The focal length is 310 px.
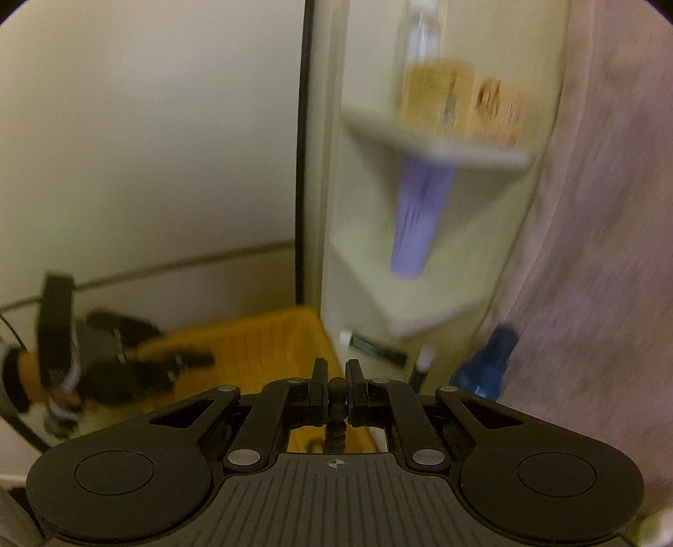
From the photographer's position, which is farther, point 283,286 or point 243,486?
point 283,286

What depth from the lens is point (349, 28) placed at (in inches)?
6.97

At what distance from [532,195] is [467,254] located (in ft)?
0.28

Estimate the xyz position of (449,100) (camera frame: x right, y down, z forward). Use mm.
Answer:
(65, -107, 145)

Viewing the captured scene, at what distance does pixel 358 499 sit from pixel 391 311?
188mm

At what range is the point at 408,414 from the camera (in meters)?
0.07

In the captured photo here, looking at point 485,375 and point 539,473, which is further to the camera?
point 485,375

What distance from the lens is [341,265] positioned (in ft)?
0.94

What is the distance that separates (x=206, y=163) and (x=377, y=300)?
337 millimetres

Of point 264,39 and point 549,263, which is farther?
point 264,39

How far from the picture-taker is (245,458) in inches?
2.17

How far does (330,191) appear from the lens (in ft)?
0.88

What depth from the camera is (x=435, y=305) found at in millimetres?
238

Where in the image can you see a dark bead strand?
(337,389)

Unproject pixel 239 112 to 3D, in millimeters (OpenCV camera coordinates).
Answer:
(-133, -251, 378)

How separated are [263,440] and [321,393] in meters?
0.04

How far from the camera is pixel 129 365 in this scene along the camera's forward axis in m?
0.26

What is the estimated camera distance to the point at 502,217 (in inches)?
8.46
